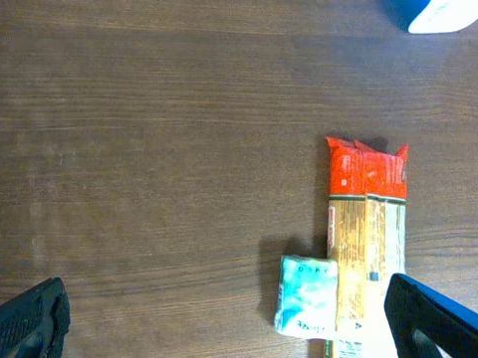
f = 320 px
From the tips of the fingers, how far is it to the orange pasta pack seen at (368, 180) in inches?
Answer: ~11.0 inches
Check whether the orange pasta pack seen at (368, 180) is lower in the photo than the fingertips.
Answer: no
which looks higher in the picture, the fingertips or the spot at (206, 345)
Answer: the fingertips
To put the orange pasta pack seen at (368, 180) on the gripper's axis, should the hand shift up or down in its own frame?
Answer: down
